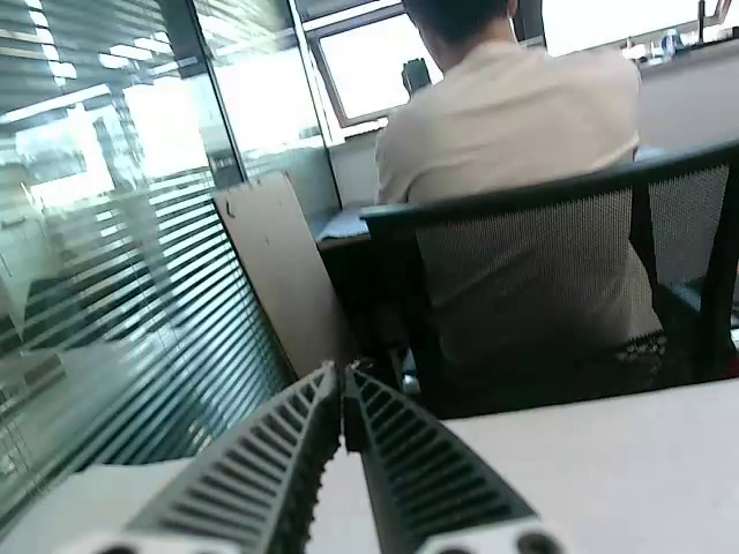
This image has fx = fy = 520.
Q: What's the distance to the point at (514, 352) from the camera position?
A: about 0.723 m
Q: Give me the range from the camera to the point at (251, 120).
A: about 1.348 m
Q: Give me the depth of the point at (43, 82).
A: about 0.736 m
Q: Range to the point at (542, 19)?
A: about 2.037 m
Q: What's the z-distance of the point at (104, 193) from the camera?
A: about 0.813 m
Q: I'm checking: the point at (667, 423) further than 0.63 m from the camera? Answer yes or no.
A: no
Q: Is the separation between the point at (102, 304) and the camera under 1.8 m? Answer yes or no.
A: yes
